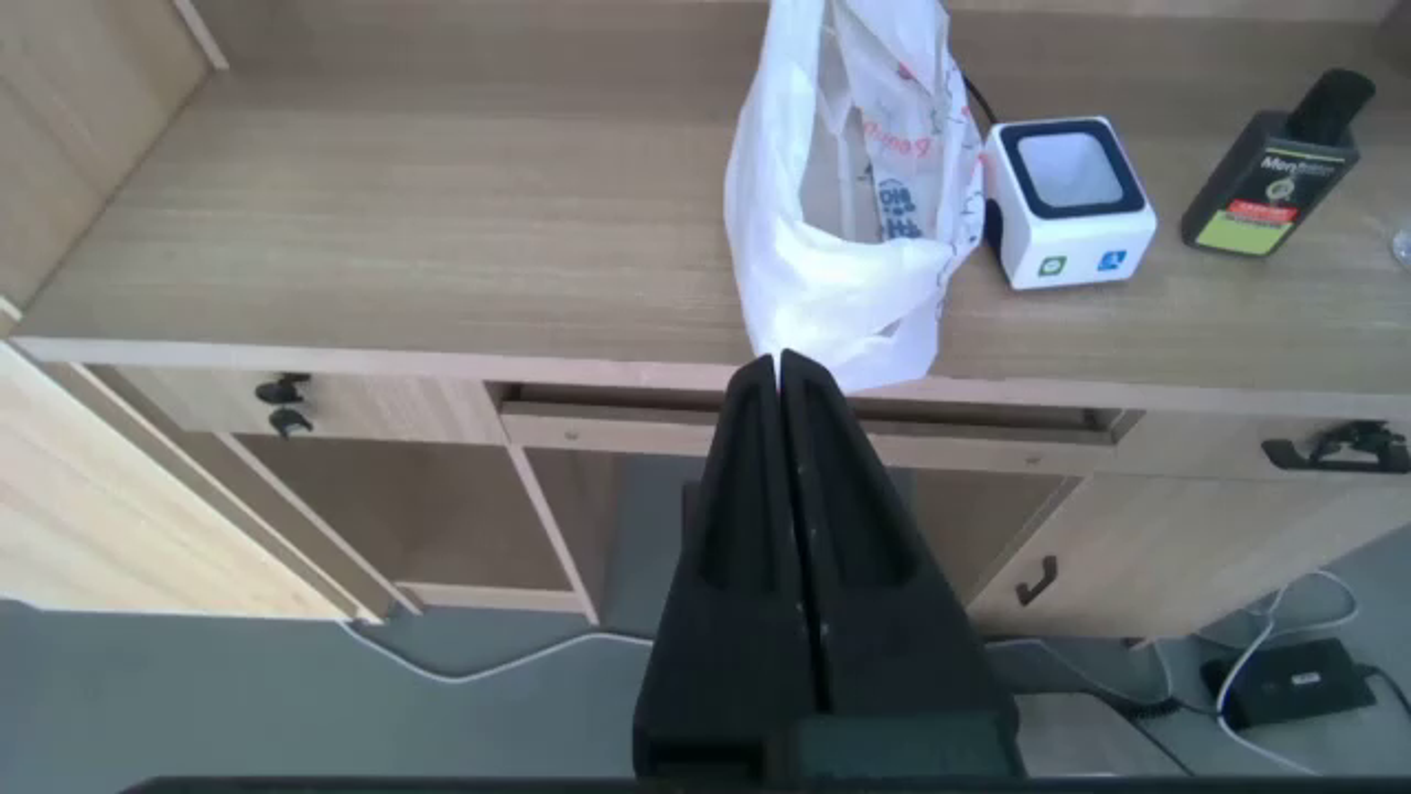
Would the gripper, opening to 5 centimeters, be wide enough for the small dark bottle?
1) No
2) Yes

1) No

Which side of the image should the small dark bottle move toward to become horizontally centred?
1) left
2) right

1) left

Given that the bag located at (854, 184) won't move, must the small dark bottle go left or right to reach it?
1) right
2) left

2) left

